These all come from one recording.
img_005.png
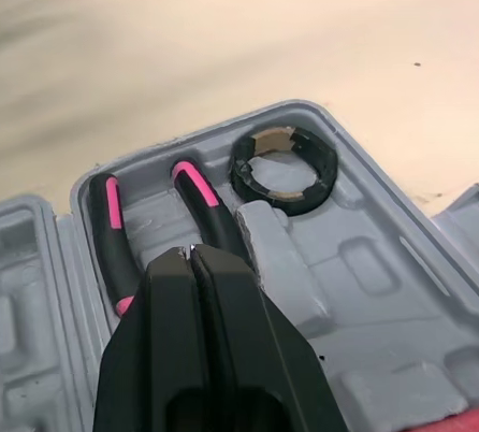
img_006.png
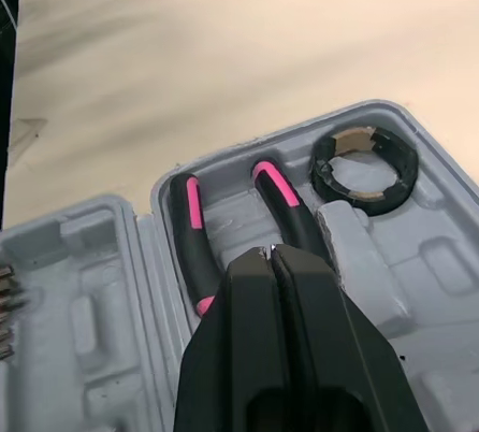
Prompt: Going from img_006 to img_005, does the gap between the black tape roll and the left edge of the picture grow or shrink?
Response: shrink

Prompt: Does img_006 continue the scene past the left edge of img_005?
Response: yes

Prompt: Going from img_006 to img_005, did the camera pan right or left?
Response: right

